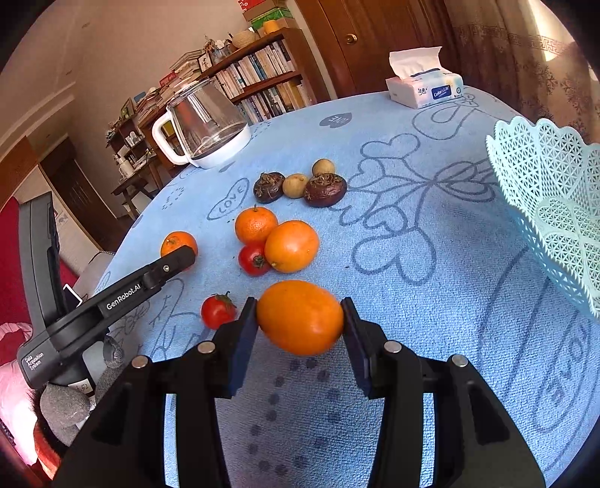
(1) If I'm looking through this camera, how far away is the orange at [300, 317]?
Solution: Looks like 9.8 cm.
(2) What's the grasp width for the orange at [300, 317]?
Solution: 4.2 cm or so.
